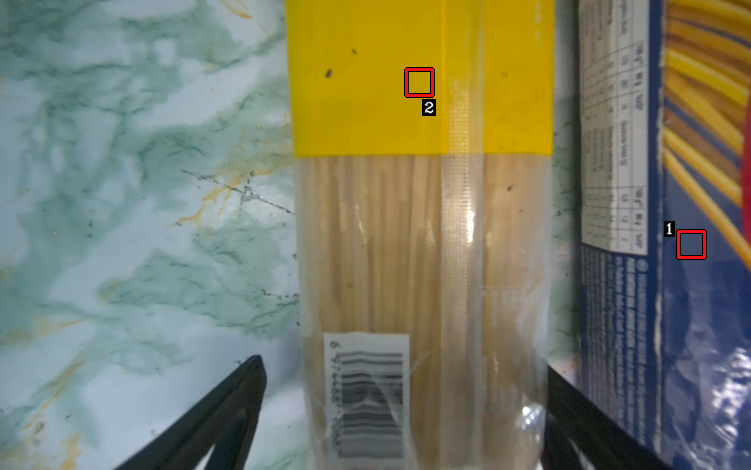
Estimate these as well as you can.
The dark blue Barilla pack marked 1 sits 103 mm from the gripper's fingertips.
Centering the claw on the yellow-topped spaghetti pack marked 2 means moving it 8 mm right and 87 mm up.
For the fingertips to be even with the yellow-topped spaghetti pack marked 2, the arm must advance 16 mm.
